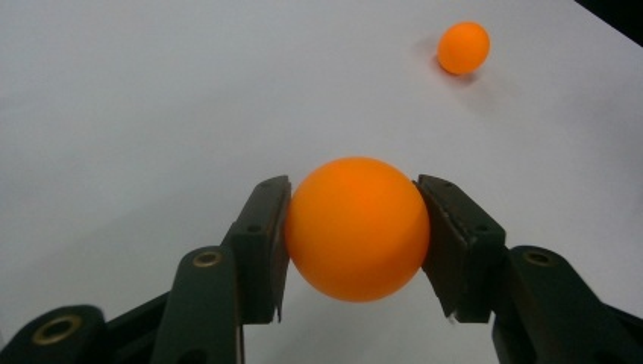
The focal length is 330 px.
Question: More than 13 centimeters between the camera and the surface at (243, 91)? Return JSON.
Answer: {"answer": true}

